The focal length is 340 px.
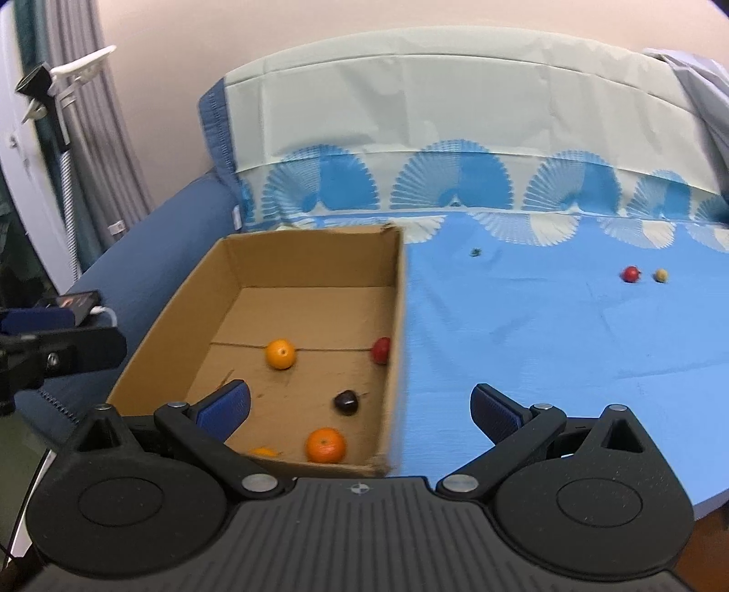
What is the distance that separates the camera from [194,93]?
77.7cm

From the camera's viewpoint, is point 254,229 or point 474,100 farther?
point 254,229

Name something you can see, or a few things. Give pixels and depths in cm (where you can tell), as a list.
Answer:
- red fruit [631,273]: 47.2 cm
- small yellow-green fruit [661,276]
- open cardboard box [397,296]

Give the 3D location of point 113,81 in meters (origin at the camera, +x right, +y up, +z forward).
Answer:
(-0.838, 0.753, 0.721)

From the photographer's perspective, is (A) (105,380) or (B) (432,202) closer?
(A) (105,380)

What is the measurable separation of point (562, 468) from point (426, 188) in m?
0.720

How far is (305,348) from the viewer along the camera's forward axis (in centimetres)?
44.8

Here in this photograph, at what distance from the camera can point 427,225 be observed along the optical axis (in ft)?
2.190

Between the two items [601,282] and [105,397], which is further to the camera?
[601,282]

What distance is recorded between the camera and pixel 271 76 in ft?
2.027

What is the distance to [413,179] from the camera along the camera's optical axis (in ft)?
2.299

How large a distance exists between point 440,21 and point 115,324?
905 mm

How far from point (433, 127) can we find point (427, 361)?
498 millimetres

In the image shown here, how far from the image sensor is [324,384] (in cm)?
40.0

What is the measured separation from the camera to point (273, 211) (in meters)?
0.756

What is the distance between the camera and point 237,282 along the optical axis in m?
0.553

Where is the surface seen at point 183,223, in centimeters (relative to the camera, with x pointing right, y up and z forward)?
(-34.5, 15.8, 58.4)

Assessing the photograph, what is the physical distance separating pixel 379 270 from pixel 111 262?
0.453 meters
